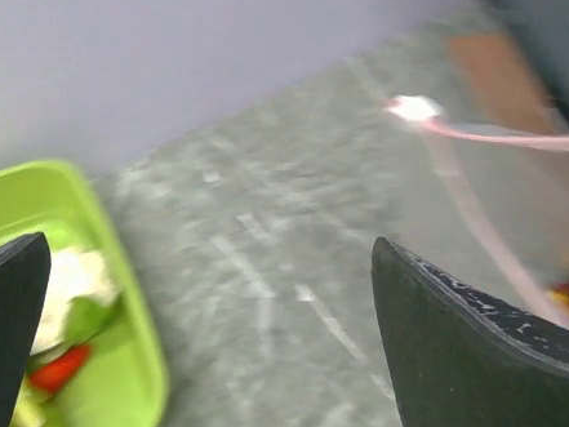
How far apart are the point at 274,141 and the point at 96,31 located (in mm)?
247

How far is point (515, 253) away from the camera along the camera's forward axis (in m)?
0.567

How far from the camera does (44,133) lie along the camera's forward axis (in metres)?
0.602

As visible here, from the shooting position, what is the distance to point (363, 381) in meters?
0.495

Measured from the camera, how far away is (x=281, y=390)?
49.2 centimetres

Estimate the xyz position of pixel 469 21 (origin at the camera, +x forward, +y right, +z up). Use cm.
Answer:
(82.7, 26.9, 28.2)

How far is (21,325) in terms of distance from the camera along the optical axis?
0.126m

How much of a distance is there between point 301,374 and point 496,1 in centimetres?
33.6

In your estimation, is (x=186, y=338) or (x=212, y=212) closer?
(x=186, y=338)

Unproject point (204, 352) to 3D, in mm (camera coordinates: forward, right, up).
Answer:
(517, -75, -128)

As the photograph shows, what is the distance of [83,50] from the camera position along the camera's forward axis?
0.566 metres

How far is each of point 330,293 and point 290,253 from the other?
0.062 meters

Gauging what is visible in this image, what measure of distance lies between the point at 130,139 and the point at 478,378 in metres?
0.636

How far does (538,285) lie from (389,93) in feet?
1.024

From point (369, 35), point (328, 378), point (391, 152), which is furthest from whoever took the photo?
point (369, 35)

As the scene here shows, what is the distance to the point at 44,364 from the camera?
478 millimetres

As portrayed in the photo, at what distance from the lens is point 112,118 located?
640 mm

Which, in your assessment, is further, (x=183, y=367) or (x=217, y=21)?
(x=217, y=21)

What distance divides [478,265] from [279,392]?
230 mm

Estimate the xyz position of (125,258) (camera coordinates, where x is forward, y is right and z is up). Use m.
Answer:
(0.589, -0.171, -0.048)

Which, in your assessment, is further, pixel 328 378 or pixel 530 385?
pixel 328 378

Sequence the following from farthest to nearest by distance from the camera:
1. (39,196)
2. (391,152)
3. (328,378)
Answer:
1. (391,152)
2. (39,196)
3. (328,378)

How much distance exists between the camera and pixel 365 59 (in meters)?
0.784
